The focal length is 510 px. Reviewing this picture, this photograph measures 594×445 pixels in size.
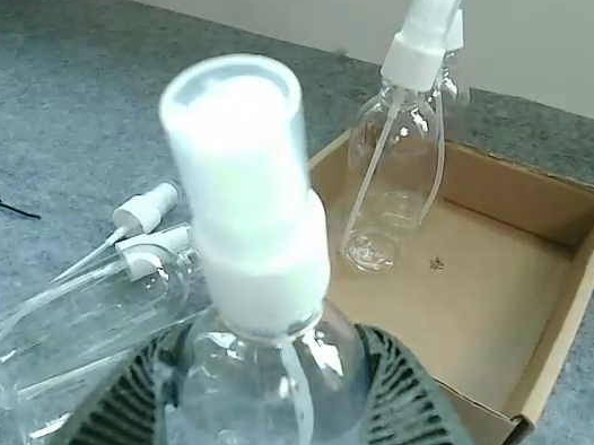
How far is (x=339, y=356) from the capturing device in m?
0.104

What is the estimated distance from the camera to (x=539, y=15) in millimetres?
391

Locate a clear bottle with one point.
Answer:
(267, 380)

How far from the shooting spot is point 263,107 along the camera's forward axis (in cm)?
7.1

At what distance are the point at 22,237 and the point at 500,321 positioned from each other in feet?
0.890

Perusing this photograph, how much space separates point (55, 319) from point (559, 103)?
0.397 metres

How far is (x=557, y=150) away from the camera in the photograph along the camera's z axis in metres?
0.375

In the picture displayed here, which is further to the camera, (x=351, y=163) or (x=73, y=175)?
(x=73, y=175)

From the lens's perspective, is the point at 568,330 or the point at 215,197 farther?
the point at 568,330

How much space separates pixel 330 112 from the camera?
413mm

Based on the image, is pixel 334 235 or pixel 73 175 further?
pixel 73 175

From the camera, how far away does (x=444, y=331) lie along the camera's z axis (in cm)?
25.3

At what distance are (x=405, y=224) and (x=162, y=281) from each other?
138 mm

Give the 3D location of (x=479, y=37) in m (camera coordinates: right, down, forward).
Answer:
(0.148, -0.150, 0.422)

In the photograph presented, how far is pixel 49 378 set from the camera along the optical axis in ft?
0.756

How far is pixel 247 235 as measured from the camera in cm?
8.0

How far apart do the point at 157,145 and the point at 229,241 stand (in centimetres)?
31.4

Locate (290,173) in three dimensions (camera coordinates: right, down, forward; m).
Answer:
(-0.001, -0.007, 0.076)
